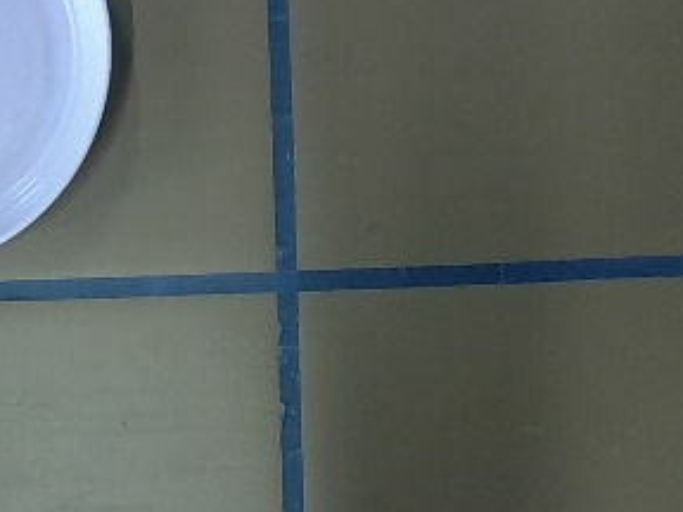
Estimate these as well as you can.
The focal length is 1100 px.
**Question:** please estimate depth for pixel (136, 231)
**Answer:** about 20.0 inches

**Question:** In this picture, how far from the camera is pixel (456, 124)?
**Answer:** about 20.3 inches

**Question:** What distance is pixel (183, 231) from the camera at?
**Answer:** about 20.1 inches

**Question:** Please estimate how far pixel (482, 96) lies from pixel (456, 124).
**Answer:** about 0.7 inches

